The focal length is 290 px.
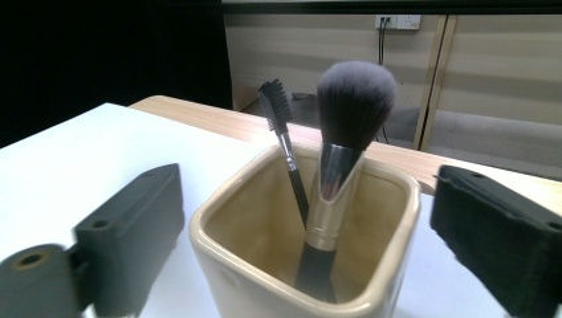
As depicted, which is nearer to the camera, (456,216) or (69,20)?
(456,216)

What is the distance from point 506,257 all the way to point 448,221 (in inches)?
0.74

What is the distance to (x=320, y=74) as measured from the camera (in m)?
1.462

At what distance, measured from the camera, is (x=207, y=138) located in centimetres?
39.4

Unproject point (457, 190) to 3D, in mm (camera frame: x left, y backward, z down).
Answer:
(-52, -84, 9)

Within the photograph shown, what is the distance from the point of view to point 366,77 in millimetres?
120

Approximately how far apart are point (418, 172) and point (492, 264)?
0.881 feet

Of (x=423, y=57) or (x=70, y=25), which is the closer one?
(x=70, y=25)

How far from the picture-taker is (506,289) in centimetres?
7.3

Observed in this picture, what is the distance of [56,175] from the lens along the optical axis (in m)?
0.352

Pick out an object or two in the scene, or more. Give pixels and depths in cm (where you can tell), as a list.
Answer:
- thin brow brush [284,142]: 15.6 cm
- holder [265,264]
- powder brush [343,159]: 12.9 cm

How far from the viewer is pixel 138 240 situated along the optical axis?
0.065 m

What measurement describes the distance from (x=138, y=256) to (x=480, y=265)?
0.294ft

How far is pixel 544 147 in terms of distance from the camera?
120.9 cm

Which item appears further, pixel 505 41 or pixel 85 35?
pixel 505 41

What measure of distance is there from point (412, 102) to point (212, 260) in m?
1.407

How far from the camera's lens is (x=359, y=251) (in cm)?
17.5

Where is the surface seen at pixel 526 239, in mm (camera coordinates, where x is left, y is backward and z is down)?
(-57, -66, 19)
